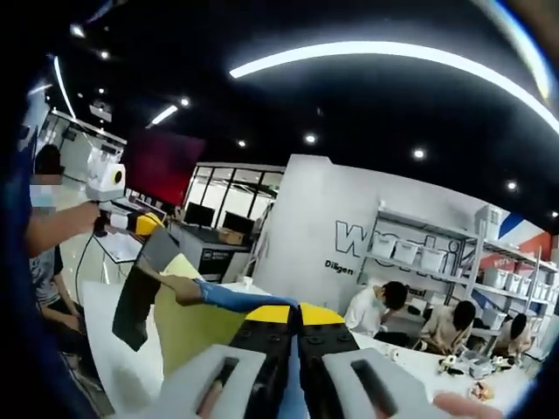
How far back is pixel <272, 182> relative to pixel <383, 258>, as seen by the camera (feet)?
7.3 feet
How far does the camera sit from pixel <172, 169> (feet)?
2.5 feet
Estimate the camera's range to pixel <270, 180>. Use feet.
13.7 feet
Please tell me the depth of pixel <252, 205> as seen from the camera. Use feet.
13.9 feet
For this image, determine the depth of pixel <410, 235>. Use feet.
7.6 feet
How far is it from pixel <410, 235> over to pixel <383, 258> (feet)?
2.8 feet
